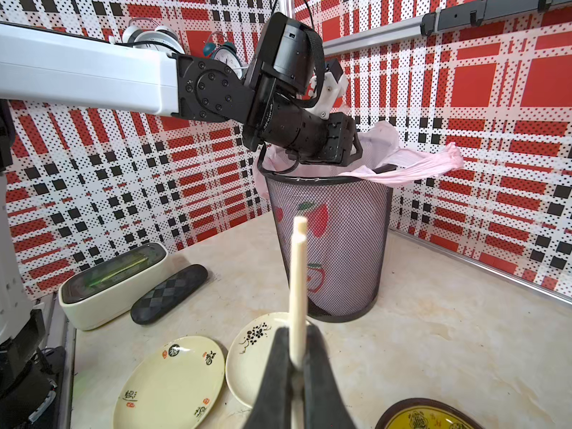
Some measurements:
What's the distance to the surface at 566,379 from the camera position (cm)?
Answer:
31.6
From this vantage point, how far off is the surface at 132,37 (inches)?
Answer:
20.0
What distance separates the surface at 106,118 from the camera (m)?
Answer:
0.570
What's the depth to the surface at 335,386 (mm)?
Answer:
68
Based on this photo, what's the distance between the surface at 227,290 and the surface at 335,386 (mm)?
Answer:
512
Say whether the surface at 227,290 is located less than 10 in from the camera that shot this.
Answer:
no
